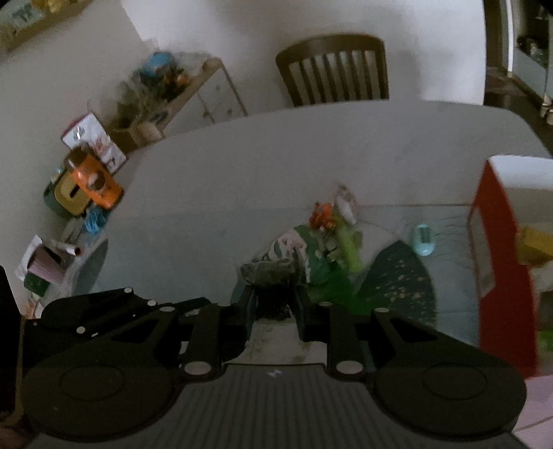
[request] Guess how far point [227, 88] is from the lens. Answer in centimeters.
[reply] ~110.3 cm
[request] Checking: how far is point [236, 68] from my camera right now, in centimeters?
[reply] ~107.2 cm
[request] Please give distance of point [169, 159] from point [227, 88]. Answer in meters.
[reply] ~0.703 m
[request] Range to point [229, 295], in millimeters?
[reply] ~322 mm
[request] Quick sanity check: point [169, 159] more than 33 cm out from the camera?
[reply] yep
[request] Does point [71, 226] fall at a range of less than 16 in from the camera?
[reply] nope
